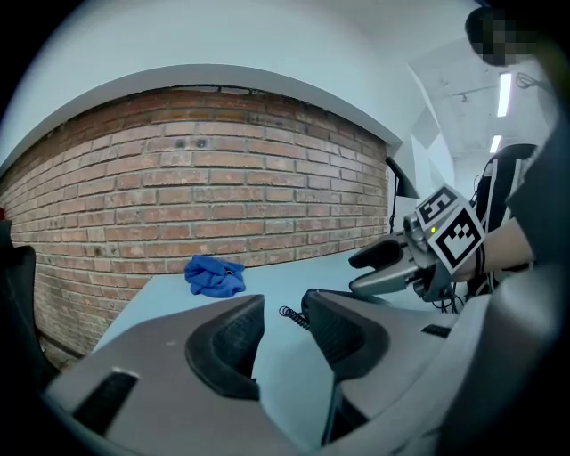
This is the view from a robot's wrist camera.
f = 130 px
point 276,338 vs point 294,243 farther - Point 294,243
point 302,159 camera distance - 0.497 m
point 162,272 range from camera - 0.344 m
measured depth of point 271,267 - 0.472 m
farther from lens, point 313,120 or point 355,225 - Point 355,225
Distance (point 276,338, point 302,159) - 0.557 m
